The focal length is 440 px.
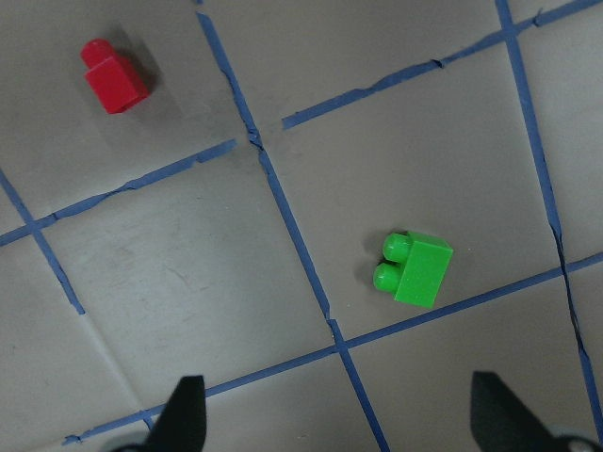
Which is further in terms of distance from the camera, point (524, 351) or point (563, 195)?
point (524, 351)

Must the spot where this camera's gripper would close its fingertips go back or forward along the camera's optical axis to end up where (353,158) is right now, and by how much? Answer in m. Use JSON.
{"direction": "forward", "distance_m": 0.247}

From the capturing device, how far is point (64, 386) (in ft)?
1.604

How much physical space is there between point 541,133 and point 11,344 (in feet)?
1.899

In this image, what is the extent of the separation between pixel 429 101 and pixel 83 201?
33.8 cm

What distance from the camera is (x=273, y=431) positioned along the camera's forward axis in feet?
1.659

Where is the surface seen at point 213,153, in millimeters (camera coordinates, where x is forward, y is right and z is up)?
(408, -84, 67)

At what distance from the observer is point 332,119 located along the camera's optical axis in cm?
39.7

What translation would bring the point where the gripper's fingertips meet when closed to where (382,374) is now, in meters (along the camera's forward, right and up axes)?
(0.320, 0.075, -0.105)

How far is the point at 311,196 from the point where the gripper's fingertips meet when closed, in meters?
0.273

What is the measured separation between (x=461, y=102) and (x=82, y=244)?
1.266ft

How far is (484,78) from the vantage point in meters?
0.385

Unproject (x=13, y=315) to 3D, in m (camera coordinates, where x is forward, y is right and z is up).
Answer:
(0.462, -0.307, -0.095)

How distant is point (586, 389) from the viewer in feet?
1.585

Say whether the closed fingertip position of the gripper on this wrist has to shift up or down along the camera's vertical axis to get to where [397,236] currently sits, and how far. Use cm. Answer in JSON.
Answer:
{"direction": "up", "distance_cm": 4.8}

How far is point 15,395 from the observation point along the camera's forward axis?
0.493 metres

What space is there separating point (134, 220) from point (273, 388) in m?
0.236

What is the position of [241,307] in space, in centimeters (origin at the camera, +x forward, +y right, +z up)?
(45.6, -6.4, -8.5)

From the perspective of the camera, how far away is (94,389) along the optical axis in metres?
0.489

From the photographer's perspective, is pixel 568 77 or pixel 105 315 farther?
pixel 105 315

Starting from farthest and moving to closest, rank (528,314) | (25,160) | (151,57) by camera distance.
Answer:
(528,314) → (25,160) → (151,57)

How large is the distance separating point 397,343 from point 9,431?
46.2 centimetres

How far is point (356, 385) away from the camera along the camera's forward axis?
485mm

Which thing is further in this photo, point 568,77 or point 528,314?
point 528,314

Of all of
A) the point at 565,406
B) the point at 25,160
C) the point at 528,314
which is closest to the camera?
the point at 25,160

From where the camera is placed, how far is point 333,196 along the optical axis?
0.419m

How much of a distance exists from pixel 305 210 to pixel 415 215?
0.346 feet
